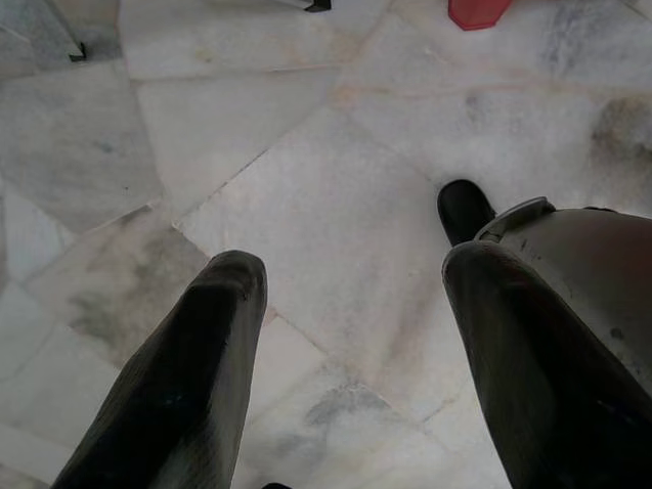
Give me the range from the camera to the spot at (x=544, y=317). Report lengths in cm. Roughly 6.6 cm.
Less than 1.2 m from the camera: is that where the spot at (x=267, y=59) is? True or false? True
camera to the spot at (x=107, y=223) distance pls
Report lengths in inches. Estimated at 28.6 in.
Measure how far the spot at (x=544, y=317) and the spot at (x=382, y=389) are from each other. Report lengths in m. Roughly 0.663 m in a straight line.
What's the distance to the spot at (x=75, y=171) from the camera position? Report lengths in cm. 71.9 cm from the camera.
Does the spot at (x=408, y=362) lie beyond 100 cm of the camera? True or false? False
